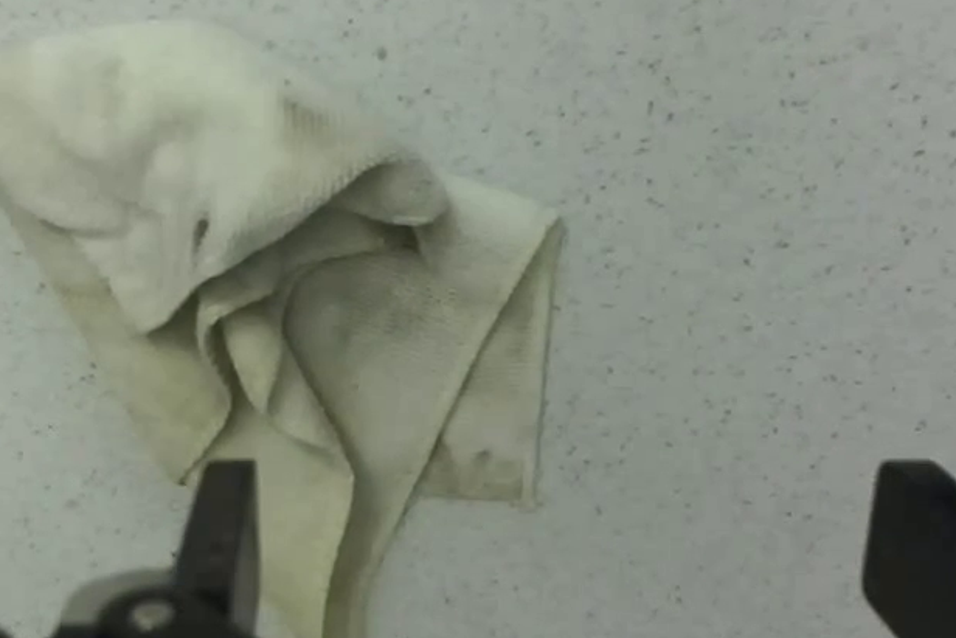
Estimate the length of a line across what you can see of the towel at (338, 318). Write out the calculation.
Actual size ≈ 18.1 cm
Edges: (108, 28), (481, 498)
Apparent size = √((481 − 108)² + (498 − 28)²) = 600 px
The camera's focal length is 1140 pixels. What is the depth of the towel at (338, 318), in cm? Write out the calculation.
Distance from the camera = focal length × actual size / apparent size = 1140 × 18.1 / 600 = 34.4 cm
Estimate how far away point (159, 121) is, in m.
0.308
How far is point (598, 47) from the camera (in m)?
0.304
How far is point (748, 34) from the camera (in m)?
0.298
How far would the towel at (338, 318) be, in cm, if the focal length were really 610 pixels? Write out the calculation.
Distance from the camera = focal length × actual size / apparent size = 610 × 18.1 / 600 = 18.4 cm
